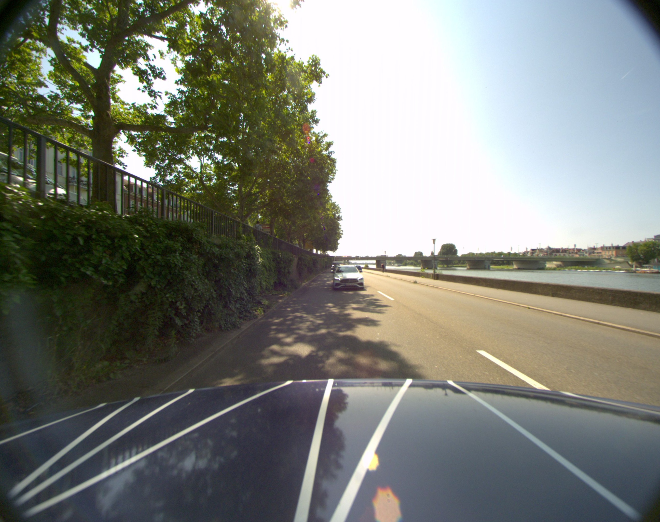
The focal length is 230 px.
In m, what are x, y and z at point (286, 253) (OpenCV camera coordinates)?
(-3.12, -0.72, 16.26)

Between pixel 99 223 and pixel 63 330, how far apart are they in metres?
1.36

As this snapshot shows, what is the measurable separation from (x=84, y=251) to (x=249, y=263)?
4837 millimetres

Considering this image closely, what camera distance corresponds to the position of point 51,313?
8.46 feet

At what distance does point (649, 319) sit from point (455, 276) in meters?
12.0

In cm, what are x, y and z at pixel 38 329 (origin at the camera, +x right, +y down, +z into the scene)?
(-320, 72, 254)

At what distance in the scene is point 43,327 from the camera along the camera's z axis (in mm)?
2443

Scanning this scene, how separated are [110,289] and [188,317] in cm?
157

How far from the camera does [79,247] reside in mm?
2636

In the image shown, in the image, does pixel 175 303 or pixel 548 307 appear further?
pixel 548 307

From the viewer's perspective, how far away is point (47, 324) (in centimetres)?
246

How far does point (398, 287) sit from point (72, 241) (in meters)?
15.7

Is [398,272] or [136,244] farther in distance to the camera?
[398,272]

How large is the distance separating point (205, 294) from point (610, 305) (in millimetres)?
13030

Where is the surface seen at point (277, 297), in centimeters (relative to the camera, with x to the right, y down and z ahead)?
(-256, 158, 1101)

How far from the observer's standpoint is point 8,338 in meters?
2.35

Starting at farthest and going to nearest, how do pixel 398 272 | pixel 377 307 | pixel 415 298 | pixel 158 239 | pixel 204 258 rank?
pixel 398 272 > pixel 415 298 > pixel 377 307 > pixel 204 258 > pixel 158 239

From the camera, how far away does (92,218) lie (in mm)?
3124

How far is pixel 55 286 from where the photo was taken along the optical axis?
2.46 meters

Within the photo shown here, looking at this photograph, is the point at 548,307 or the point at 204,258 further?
the point at 548,307

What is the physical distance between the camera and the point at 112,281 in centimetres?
294

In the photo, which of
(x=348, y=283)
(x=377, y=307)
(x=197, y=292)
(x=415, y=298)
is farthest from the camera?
(x=348, y=283)

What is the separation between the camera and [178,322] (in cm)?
393
